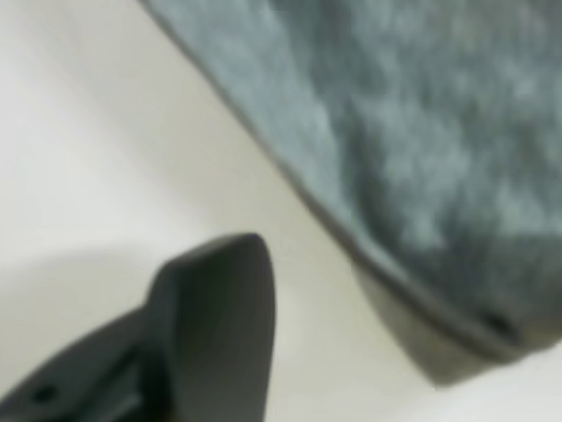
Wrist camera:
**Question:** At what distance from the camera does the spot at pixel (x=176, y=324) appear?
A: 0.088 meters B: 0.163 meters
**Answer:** A

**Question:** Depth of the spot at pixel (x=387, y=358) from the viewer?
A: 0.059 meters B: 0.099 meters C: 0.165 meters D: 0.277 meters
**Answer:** C

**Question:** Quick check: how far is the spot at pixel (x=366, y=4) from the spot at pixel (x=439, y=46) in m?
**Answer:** 0.016 meters

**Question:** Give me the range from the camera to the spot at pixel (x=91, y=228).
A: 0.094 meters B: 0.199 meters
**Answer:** B

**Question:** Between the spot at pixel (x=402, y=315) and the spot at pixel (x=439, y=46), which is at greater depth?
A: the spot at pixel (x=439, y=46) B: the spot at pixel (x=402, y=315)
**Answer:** B

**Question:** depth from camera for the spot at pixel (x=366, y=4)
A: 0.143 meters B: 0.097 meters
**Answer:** A

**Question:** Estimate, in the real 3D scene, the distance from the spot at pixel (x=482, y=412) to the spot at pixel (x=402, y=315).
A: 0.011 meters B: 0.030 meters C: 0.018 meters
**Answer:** B

